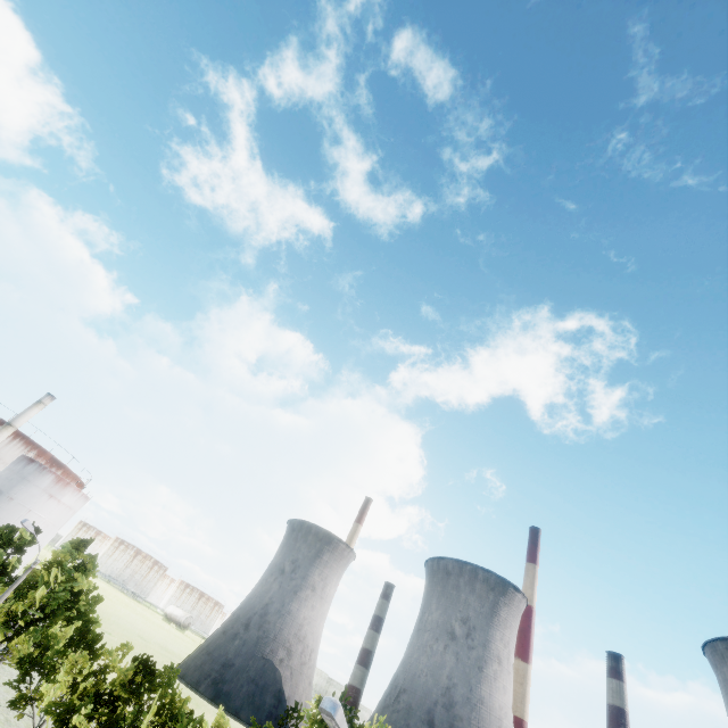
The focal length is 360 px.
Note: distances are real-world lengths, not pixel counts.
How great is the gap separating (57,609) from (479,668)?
253ft

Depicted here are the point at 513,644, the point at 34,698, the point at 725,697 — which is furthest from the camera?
the point at 513,644

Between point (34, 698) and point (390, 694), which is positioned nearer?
point (34, 698)

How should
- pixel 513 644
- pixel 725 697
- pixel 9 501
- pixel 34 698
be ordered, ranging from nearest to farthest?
pixel 34 698, pixel 9 501, pixel 725 697, pixel 513 644

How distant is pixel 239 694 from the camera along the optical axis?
79875 millimetres

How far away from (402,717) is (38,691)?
232 feet

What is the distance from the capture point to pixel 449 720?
64.7 m

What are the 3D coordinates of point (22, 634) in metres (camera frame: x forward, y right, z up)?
(22.80, -21.41, -16.92)

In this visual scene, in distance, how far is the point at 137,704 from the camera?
19500mm

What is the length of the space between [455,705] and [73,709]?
72232mm

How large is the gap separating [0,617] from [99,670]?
311 inches

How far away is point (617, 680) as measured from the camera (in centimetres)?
6800

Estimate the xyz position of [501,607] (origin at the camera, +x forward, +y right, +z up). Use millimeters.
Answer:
(79312, 29866, -53164)

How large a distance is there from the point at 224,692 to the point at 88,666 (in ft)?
270

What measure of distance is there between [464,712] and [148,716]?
7209 cm

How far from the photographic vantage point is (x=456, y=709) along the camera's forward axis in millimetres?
66062

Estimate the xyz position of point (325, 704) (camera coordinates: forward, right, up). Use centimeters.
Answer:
(821, -86, -768)

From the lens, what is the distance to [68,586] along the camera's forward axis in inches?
1027

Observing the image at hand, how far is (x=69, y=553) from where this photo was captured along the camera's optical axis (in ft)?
87.7

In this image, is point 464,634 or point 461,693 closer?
point 461,693

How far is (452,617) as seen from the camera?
78188 mm

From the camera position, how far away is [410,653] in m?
78.0
